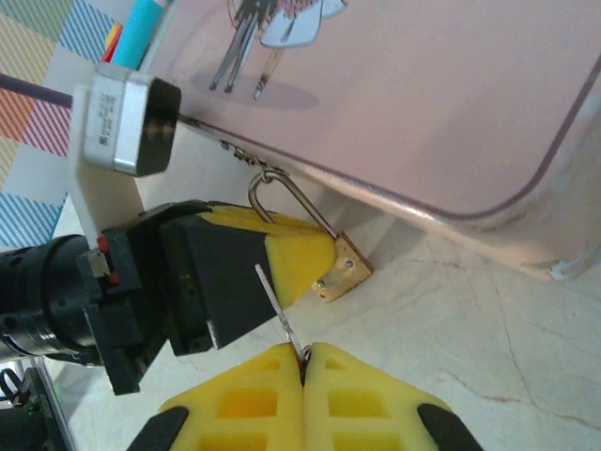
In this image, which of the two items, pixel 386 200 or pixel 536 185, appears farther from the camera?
pixel 386 200

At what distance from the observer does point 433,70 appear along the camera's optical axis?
0.310 ft

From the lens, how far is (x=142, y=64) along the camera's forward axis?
1.674 ft

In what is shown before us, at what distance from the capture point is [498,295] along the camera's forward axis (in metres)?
0.148

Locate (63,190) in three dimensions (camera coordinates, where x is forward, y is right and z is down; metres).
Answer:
(0.662, -0.421, -0.066)

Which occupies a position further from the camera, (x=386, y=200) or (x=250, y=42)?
(x=250, y=42)

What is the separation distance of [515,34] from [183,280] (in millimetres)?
140

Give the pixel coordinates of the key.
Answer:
(271, 295)

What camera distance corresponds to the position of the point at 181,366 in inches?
10.90

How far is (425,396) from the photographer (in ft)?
0.219

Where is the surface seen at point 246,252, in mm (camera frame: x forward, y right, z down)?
(153, -21, 11)

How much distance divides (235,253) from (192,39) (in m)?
0.128

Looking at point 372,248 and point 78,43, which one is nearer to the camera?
point 372,248

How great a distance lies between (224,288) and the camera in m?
0.156

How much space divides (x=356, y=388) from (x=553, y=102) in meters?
0.069

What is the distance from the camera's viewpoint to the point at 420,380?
16.0 cm

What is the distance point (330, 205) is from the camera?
0.220m

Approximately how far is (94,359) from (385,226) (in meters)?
0.158
